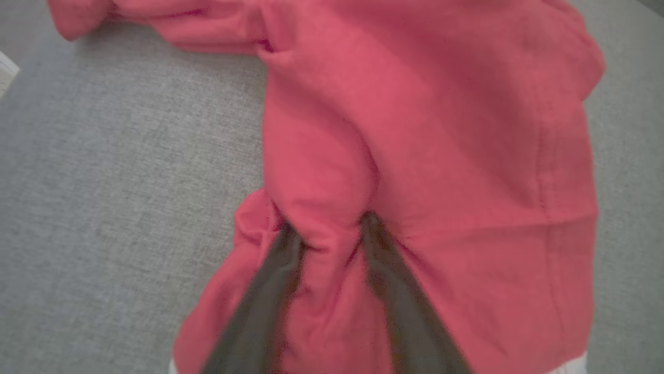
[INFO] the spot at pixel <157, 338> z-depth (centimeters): 8.5
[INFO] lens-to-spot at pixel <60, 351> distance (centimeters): 8.0
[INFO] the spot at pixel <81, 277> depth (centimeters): 8.5
